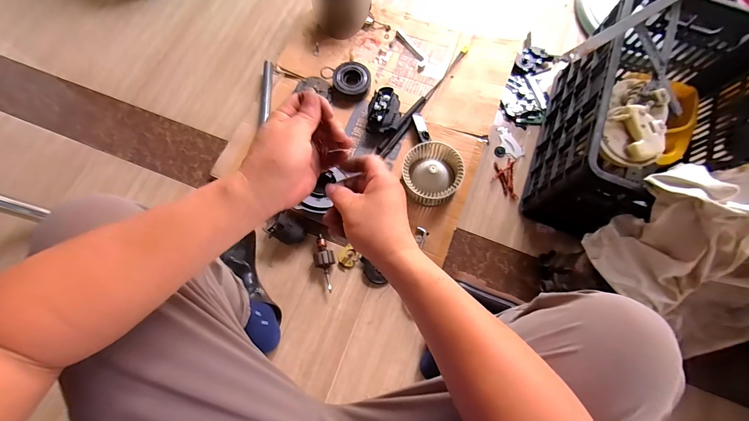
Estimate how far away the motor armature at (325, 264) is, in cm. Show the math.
Endpoints: (320, 234), (330, 292)
Physical span: about 13.7 cm
Apparent span = sqrt((330 - 320)^2 + (292 - 234)^2) = 59 px
Focal length: about 320 px
Depth = focal length * physical span / apparent span = 320 * 13.7 / 59 = 74.3 cm
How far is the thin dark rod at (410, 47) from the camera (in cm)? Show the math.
Endpoints: (395, 32), (423, 60)
Physical span: about 11.7 cm
Apparent span = sqrt((423 - 395)^2 + (60 - 32)^2) = 40 px
Depth = focal length * physical span / apparent span = 320 * 11.7 / 40 = 93.6 cm
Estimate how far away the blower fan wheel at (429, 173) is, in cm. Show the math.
Endpoints: (432, 140), (432, 206)
Physical span: about 15.9 cm
Apparent span = 206 - 140 = 66 px
Depth = focal length * physical span / apparent span = 320 * 15.9 / 66 = 77.1 cm
